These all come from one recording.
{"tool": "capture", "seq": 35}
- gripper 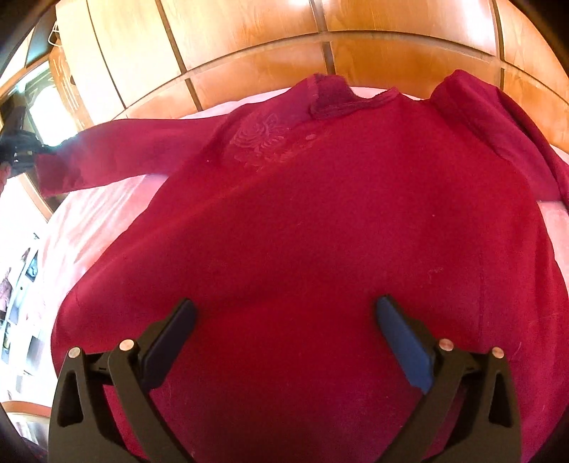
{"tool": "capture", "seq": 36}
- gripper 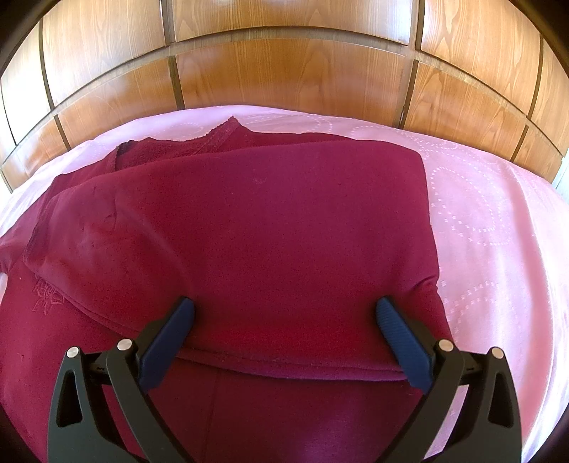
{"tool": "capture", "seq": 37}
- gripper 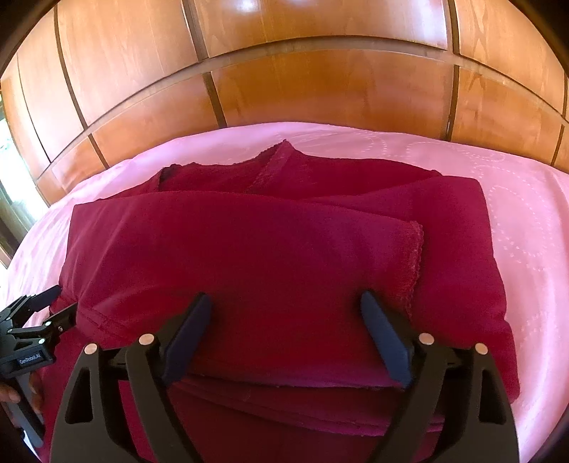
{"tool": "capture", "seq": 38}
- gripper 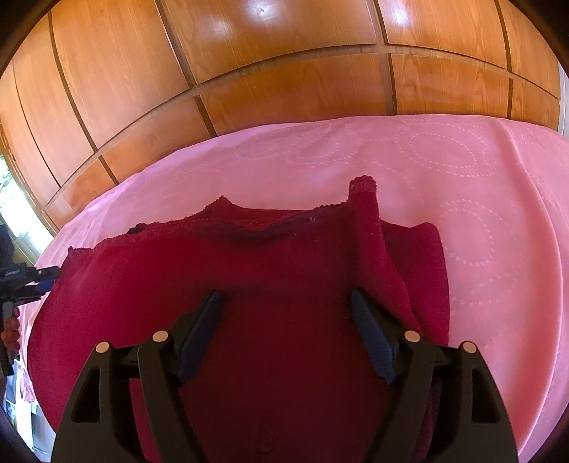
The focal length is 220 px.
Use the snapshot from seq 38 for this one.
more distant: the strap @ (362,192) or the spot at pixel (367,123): the spot at pixel (367,123)
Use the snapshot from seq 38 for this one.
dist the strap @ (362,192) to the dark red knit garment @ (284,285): 8.4 centimetres
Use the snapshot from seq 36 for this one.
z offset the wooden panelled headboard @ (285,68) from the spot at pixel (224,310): 17.0 centimetres
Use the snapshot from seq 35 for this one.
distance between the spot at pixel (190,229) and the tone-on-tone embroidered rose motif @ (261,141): 13.7 centimetres
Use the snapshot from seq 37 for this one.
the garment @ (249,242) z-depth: 11.9 centimetres
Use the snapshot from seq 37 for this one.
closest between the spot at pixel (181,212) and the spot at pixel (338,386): the spot at pixel (338,386)
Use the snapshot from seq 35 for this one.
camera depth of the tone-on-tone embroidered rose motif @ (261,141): 22.6 centimetres
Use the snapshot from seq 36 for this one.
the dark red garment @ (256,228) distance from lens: 11.5 centimetres
